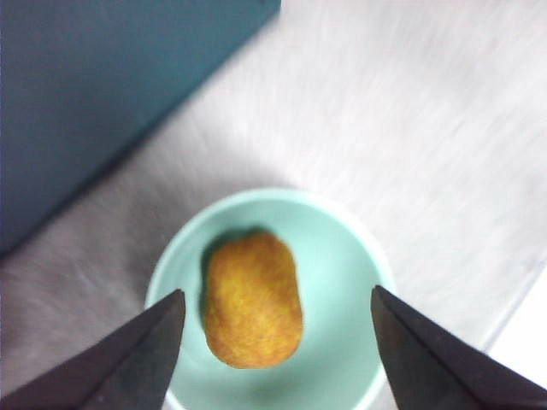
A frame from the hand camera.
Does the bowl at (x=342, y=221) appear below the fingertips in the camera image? No
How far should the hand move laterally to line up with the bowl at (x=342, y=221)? Right 0.03 m
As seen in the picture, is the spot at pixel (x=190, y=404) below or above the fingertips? Below
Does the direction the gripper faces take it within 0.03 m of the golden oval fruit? No
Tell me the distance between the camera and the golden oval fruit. 0.20 m
